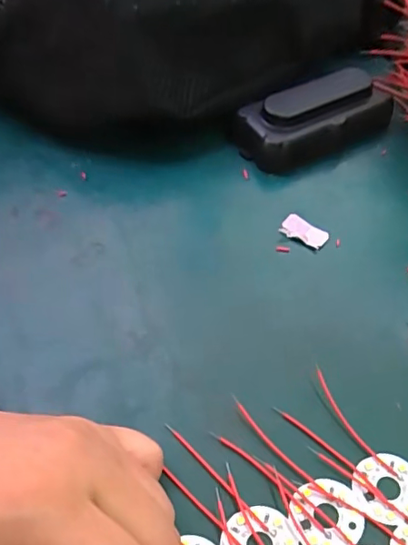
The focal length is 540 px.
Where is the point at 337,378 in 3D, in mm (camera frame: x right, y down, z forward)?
(65, 51, 253)

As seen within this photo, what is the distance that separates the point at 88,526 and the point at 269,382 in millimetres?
119

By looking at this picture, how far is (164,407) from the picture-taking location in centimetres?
24.2

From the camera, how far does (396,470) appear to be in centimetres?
22.1

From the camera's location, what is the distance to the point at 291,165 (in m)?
0.35

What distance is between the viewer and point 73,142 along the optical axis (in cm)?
36.1

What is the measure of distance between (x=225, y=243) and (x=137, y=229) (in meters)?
0.05

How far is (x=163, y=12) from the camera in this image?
329 mm

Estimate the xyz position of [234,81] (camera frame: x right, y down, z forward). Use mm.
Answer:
(21, -115, 361)

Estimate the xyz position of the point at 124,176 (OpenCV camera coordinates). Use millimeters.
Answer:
(-47, -56, 347)

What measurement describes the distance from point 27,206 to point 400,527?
0.858ft

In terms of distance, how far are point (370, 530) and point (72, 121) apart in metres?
0.29

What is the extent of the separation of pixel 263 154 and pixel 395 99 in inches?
4.15

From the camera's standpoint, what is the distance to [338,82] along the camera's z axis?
14.63 inches

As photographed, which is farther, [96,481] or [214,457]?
[214,457]

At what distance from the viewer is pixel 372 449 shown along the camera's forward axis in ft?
0.74

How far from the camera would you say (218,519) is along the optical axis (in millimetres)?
207

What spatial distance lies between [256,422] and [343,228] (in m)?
0.14

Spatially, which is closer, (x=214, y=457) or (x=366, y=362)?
(x=214, y=457)

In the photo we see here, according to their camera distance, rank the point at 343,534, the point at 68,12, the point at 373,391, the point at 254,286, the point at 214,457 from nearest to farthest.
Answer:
the point at 343,534 → the point at 214,457 → the point at 373,391 → the point at 254,286 → the point at 68,12

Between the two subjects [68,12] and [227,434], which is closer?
[227,434]

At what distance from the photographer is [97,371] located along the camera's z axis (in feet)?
0.84

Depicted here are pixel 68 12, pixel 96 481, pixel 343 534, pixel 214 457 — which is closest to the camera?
pixel 96 481
